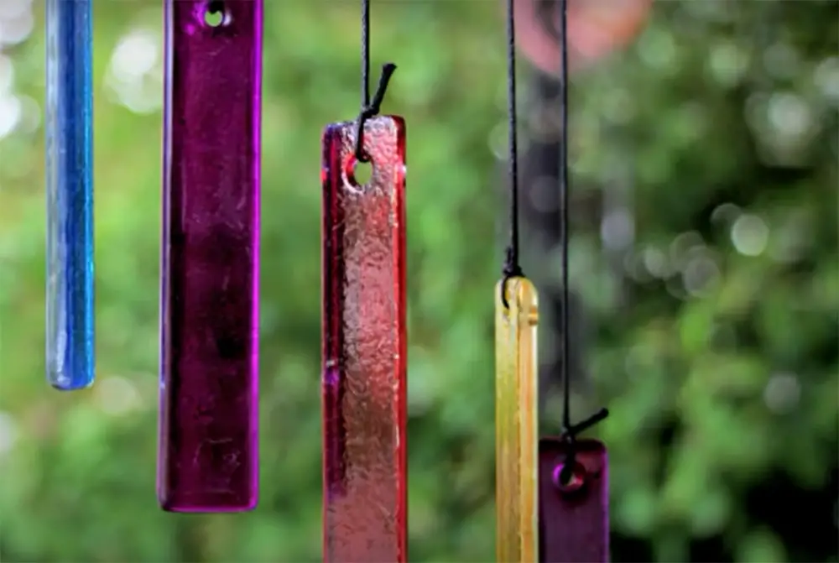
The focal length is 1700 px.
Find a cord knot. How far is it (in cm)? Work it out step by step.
Location: (372, 109)
Edges: (356, 158), (389, 63)
Size in the image = √((389 − 356)² + (158 − 63)²) = 101 px
Actual size ≈ 2.9 cm
Depth = focal length × actual size / size in the image = 1700 × 2.9 / 101 = 48.8 cm
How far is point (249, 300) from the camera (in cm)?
48.2
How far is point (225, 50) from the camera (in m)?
0.482
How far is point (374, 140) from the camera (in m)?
0.486
